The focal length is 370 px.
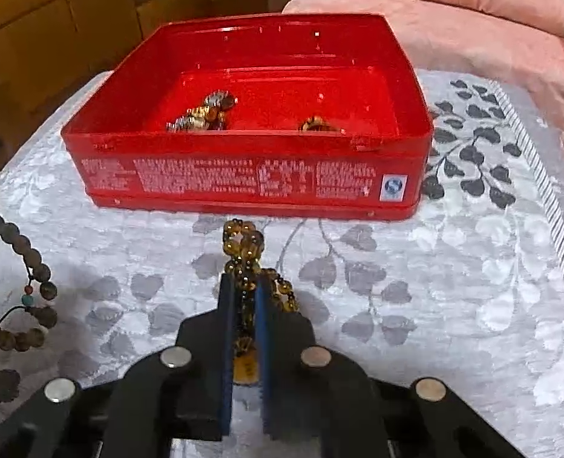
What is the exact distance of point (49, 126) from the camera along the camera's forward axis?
0.358m

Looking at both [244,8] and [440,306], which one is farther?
[244,8]

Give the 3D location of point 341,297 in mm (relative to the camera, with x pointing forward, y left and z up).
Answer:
(209, -34, -39)

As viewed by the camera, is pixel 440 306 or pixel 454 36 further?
pixel 454 36

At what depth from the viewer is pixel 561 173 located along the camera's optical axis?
26.1 centimetres

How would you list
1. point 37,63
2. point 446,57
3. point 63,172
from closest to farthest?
point 63,172
point 446,57
point 37,63

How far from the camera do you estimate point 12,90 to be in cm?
117.7

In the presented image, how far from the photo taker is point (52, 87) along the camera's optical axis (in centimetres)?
132.4

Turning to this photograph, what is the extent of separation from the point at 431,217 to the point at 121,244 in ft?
0.705

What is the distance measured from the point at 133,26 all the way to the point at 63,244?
1.784 m

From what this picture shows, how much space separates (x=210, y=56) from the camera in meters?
0.388

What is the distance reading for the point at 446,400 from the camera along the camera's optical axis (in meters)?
0.068

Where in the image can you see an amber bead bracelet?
(244, 276)

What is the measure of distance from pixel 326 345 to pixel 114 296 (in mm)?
131

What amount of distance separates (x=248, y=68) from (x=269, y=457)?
38.2 centimetres

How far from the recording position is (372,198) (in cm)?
22.9

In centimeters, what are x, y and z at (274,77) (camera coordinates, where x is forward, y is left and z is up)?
(38.4, 0.6, 16.5)

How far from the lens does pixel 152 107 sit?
354mm
